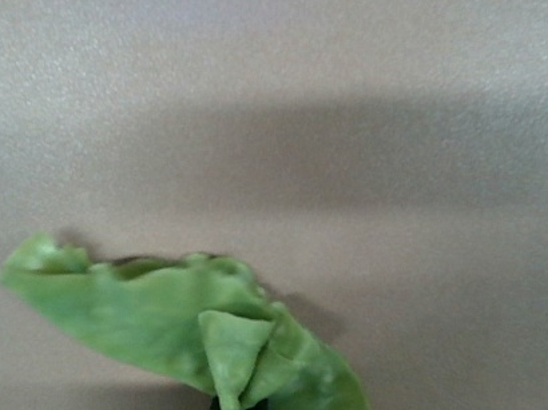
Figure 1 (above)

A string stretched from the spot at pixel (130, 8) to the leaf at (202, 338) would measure 0.089 meters.
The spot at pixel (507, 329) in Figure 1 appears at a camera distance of 0.156 meters.
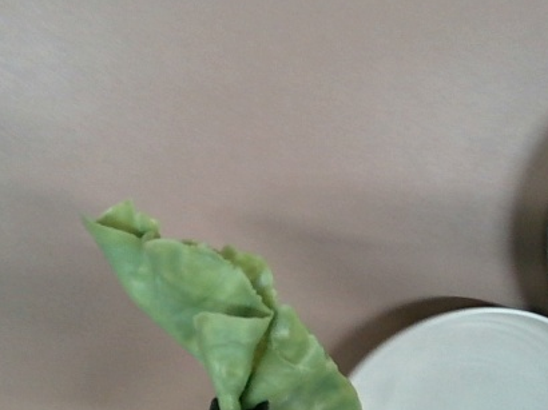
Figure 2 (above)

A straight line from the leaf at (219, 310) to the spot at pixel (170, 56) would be 0.192 meters long.
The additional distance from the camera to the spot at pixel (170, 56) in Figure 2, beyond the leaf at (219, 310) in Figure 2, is 0.150 meters.
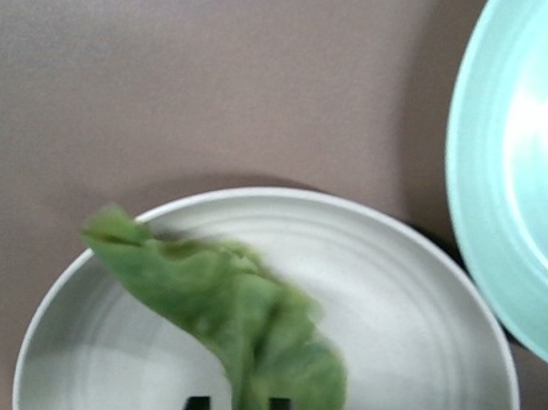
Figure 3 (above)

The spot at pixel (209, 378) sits 0.207 meters from the camera.
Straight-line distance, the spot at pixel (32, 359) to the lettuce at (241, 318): 0.083 meters.
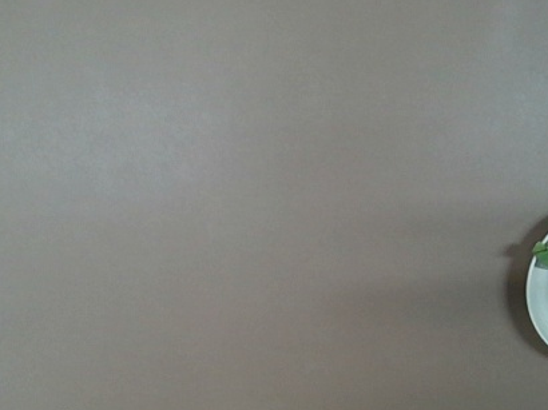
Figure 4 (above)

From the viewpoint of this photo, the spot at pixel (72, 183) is 0.619 meters away.
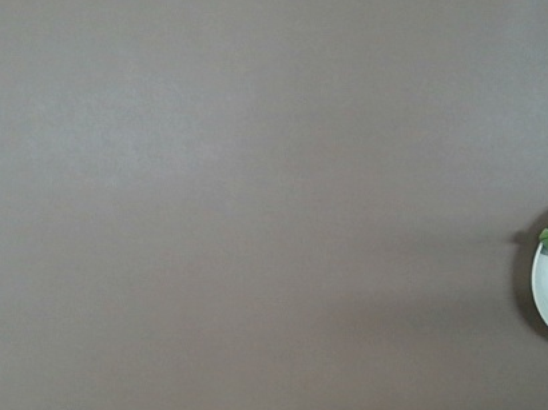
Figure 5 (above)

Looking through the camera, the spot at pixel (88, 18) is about 0.638 meters away.
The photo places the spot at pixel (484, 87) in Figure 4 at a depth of 0.599 meters.
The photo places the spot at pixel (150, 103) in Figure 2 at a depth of 0.297 meters.
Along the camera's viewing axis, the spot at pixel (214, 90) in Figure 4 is 0.607 meters out.
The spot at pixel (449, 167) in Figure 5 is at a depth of 0.634 meters.
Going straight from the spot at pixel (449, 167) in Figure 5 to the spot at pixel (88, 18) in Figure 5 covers 0.471 meters.
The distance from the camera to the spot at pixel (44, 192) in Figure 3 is 0.205 meters.
